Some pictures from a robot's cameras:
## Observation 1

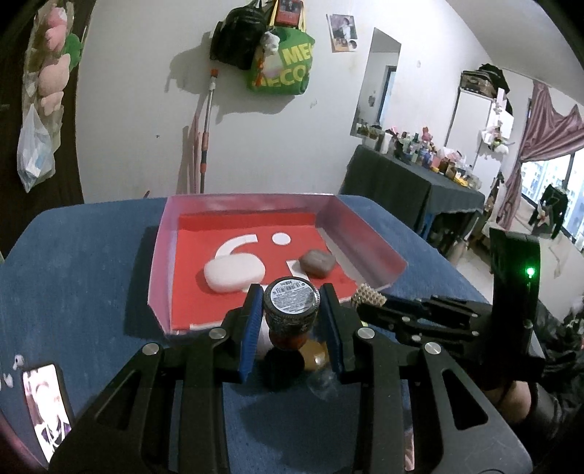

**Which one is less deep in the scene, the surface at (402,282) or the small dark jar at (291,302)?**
the small dark jar at (291,302)

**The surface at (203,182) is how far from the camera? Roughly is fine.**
1105 mm

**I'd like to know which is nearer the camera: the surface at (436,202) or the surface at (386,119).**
the surface at (436,202)

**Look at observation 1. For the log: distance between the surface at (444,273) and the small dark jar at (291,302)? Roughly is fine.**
446 mm

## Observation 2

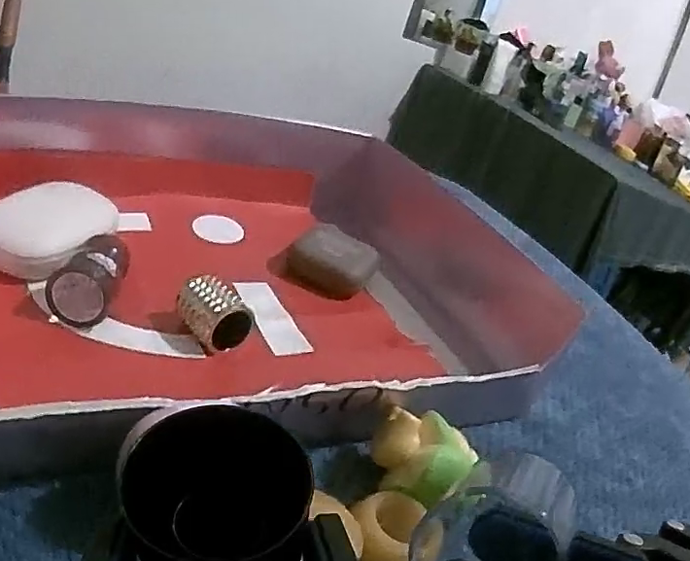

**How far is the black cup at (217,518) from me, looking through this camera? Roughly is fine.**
125 mm

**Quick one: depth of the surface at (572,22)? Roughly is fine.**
1783 mm

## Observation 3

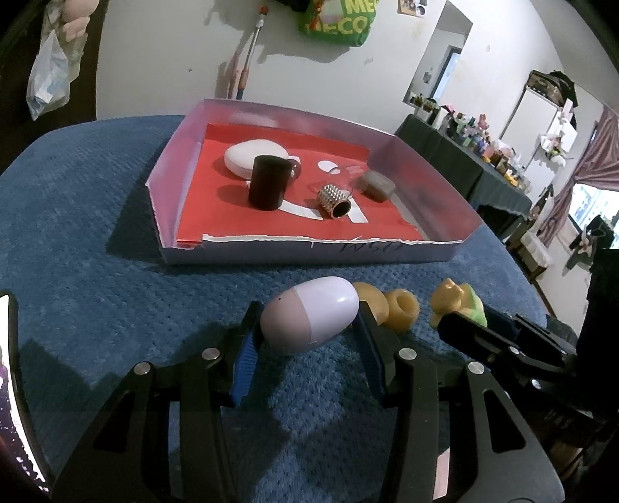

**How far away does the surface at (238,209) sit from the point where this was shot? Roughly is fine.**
213 mm

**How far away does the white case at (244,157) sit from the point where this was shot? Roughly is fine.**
244 mm

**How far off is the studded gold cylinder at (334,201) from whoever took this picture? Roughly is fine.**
234 mm

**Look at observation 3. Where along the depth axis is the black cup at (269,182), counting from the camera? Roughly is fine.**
203 mm

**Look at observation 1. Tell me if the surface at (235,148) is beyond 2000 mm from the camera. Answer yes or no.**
no

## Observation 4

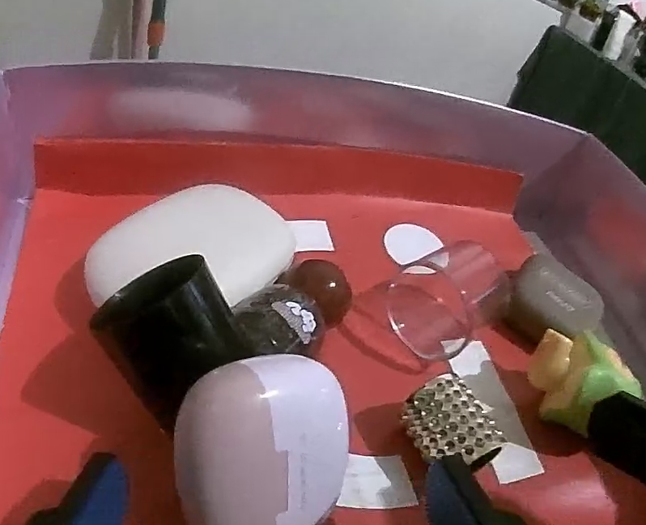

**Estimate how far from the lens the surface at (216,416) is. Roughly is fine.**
101 mm

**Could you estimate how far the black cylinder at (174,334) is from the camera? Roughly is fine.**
115 mm

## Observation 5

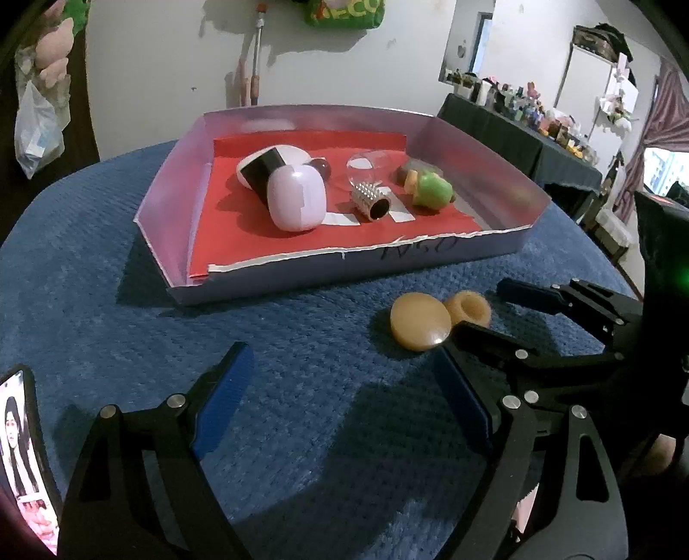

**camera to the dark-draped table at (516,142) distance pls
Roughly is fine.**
889 mm

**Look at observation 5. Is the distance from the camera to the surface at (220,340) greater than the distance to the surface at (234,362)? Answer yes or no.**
yes

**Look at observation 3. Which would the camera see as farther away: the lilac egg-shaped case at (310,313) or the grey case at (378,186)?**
the grey case

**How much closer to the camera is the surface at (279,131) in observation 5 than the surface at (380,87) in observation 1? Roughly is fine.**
1033 mm

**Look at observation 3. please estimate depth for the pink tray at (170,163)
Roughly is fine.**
151 mm

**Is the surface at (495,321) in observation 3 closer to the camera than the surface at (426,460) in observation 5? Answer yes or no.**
no

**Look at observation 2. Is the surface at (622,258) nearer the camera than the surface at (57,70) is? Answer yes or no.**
no

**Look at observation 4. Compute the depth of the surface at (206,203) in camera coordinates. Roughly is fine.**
185 mm

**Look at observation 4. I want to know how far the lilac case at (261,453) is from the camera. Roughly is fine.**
102 mm

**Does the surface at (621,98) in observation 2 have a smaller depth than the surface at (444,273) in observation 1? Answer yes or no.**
no

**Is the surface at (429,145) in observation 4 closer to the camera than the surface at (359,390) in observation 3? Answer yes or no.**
no

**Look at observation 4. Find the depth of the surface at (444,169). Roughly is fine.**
258 mm

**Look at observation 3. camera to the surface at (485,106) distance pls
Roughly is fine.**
1308 mm

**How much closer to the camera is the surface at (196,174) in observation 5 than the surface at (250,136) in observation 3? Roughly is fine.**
83 mm

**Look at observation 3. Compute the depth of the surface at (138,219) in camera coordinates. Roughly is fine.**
171 mm

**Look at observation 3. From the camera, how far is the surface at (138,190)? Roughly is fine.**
195 mm

